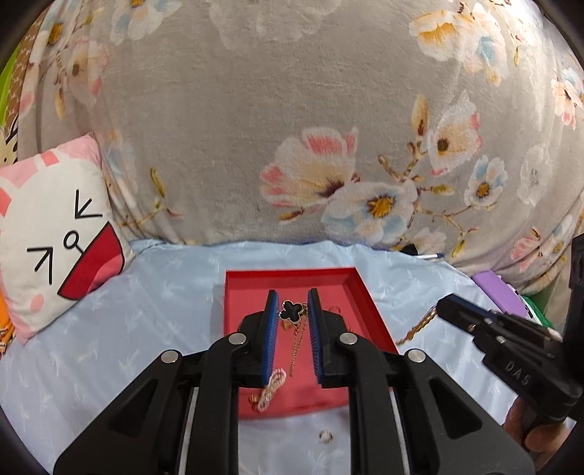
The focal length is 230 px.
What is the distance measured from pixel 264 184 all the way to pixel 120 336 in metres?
0.386

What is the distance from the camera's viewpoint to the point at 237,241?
0.515 meters

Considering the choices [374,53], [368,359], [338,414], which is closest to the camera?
[368,359]

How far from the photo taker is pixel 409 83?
285 millimetres

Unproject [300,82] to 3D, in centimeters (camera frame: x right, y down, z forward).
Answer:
(1.4, -24.5, 29.6)

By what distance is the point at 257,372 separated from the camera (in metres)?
0.067

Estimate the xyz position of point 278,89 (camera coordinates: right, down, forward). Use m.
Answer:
(-0.022, -0.236, 0.303)

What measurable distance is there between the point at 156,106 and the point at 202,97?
92mm

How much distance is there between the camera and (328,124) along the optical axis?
34.6 centimetres

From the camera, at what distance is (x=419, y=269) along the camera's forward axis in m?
0.486

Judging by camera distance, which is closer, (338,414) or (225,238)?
(338,414)

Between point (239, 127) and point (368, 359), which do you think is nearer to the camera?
point (368, 359)

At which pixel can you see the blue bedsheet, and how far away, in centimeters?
[145,329], 29.0 centimeters

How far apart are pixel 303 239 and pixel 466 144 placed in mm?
448

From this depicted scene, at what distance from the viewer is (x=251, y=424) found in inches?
8.15

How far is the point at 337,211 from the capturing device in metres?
0.478

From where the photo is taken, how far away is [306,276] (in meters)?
0.408

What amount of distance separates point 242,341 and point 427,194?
514 millimetres

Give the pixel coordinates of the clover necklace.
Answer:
[292, 311]

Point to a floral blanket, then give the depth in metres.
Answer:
(255, 110), 0.324 metres

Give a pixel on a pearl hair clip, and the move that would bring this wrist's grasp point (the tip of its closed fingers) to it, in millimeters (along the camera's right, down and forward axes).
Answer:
(271, 389), offset (-27, 167, 116)

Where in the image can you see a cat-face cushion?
(54,227)

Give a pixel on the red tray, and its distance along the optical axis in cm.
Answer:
[369,307], 36.1 cm
